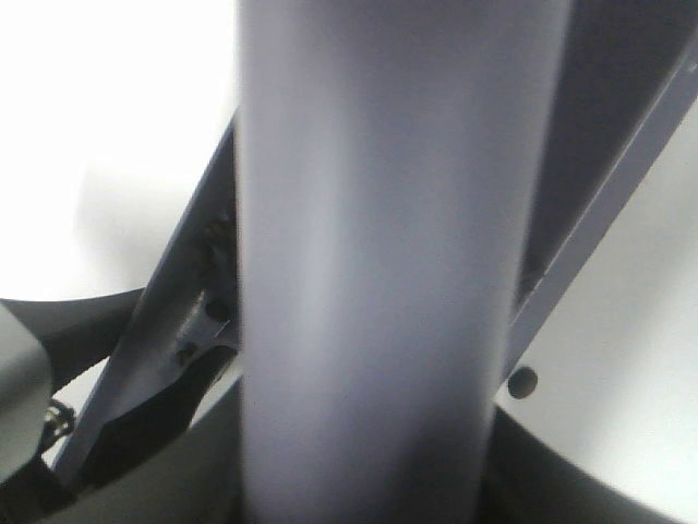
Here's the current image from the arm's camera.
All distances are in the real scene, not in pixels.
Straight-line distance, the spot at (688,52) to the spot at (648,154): 2.3 cm.
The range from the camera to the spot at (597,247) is 14.2 cm.
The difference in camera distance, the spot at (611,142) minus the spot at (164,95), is -6.6 cm.
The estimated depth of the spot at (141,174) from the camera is 21.3 cm.
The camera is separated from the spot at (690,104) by 12.6 cm.
